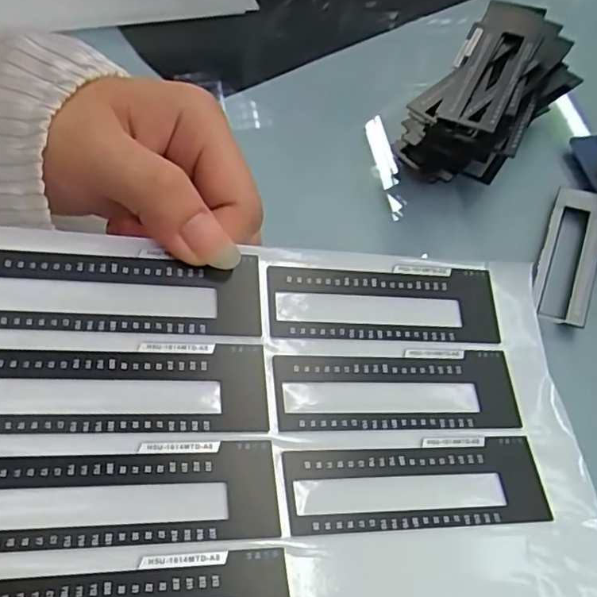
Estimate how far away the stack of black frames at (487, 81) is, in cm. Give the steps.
Edge pixels: (545, 12), (416, 175)
Actual span ≈ 10.6 cm
Apparent span = √((545 - 416)² + (175 - 12)²) = 208 px
Focal length ≈ 590 px
Depth = focal length · actual span / apparent span = 590 · 10.6 / 208 = 30.1 cm
